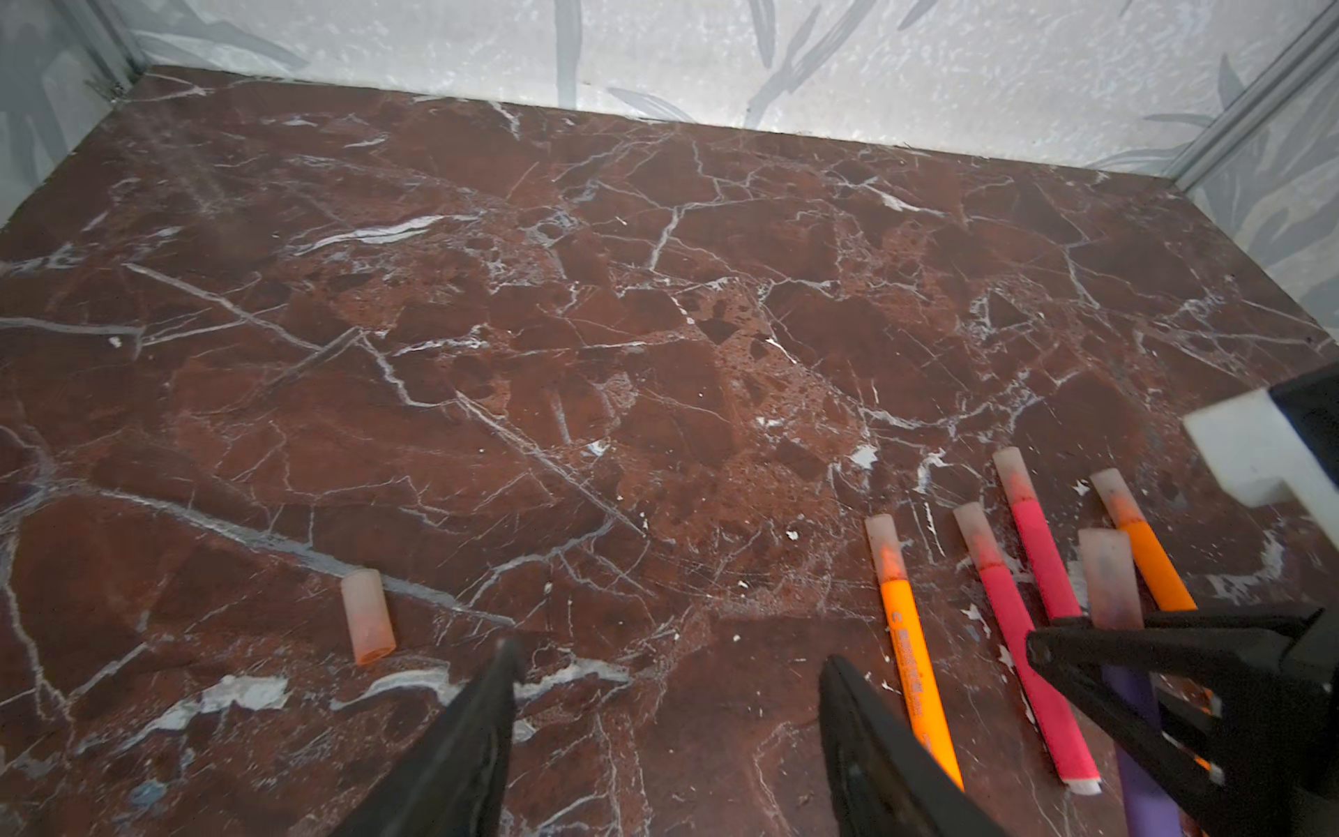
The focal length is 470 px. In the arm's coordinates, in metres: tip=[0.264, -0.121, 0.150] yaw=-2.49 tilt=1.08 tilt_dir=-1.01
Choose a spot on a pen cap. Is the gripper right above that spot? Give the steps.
Pen cap: pixel (886, 550)
Where the gripper would land: (610, 730)
Gap right in the image ≈ 0.149 m
Gap up in the image ≈ 0.080 m
Image right, in the arm's axes = (cos(yaw), sin(yaw)) = (cos(-2.49), sin(-2.49)) = (-0.795, -0.606)
Image up, in the arm's axes = (-sin(yaw), cos(yaw)) = (0.606, -0.795)
Move = gap right × image right + gap up × image up = 0.149 × (-0.795, -0.606) + 0.080 × (0.606, -0.795) = (-0.070, -0.154) m
Target = tip + move = (0.264, -0.121) + (-0.070, -0.154) = (0.194, -0.275) m
Distance to move = √((-0.070)² + (-0.154)²) = 0.169 m
Lined up (within 0.02 m)? 0.169 ≥ 0.02, so no
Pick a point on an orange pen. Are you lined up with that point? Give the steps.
Orange pen: pixel (899, 605)
Where the gripper would land: (610, 730)
Gap right in the image ≈ 0.149 m
Gap up in the image ≈ 0.051 m
Image right, in the arm's axes = (cos(yaw), sin(yaw)) = (cos(-2.49), sin(-2.49)) = (-0.795, -0.606)
Image up, in the arm's axes = (-sin(yaw), cos(yaw)) = (0.606, -0.795)
Move = gap right × image right + gap up × image up = 0.149 × (-0.795, -0.606) + 0.051 × (0.606, -0.795) = (-0.088, -0.131) m
Target = tip + move = (0.264, -0.121) + (-0.088, -0.131) = (0.176, -0.252) m
Distance to move = √((-0.088)² + (-0.131)²) = 0.158 m
Lined up (within 0.02 m)? 0.158 ≥ 0.02, so no
